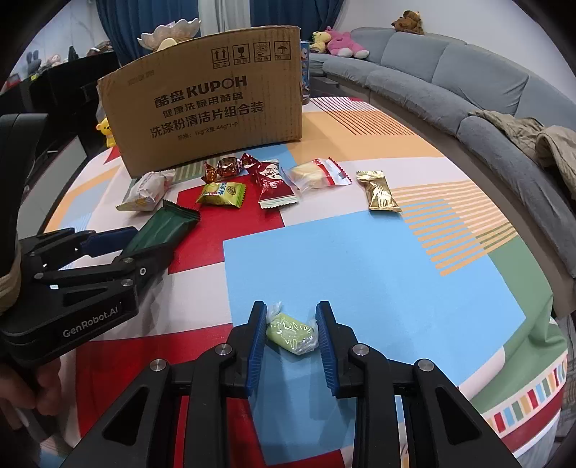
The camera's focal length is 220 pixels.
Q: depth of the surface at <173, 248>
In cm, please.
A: 16.1 cm
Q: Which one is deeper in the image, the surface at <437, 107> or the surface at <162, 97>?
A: the surface at <437, 107>
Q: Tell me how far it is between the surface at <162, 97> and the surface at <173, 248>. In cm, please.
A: 16.8 cm
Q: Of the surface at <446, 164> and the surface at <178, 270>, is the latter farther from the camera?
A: no
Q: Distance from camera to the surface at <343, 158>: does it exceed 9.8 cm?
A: yes
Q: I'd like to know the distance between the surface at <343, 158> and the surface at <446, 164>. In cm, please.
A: 16.4 cm
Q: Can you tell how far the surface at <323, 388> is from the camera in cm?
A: 10.2 cm
